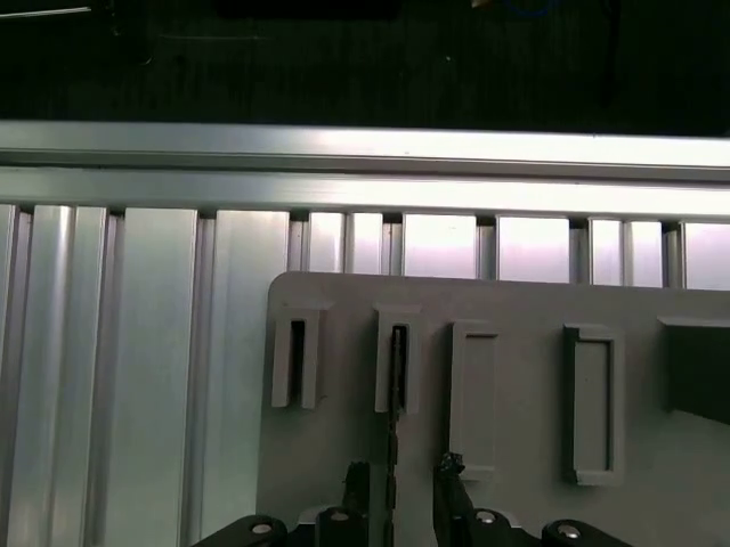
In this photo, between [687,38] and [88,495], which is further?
[687,38]

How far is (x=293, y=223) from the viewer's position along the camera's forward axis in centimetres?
19.4

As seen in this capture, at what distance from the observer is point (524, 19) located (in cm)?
102.4

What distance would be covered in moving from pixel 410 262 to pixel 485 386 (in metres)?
0.058

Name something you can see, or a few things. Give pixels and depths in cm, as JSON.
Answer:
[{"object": "grey fixture", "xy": [513, 308], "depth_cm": 18.2}]

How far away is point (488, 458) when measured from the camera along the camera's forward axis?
0.556ft

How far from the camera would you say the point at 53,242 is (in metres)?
0.189

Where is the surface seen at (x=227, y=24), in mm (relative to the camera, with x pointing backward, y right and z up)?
(-1017, -309, 580)

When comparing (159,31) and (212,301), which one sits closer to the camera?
(212,301)

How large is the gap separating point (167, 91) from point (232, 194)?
988mm

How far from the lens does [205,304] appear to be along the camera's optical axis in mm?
189

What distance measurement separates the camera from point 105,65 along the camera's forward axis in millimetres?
1019

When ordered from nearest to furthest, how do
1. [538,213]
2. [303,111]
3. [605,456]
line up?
1. [605,456]
2. [538,213]
3. [303,111]

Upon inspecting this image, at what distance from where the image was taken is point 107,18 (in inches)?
40.15

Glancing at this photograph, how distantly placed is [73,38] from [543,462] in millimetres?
1282

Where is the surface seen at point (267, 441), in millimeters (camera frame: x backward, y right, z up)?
(-180, -38, -65)

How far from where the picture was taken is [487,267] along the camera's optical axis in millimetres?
190

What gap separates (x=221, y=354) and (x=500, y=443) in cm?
11.8
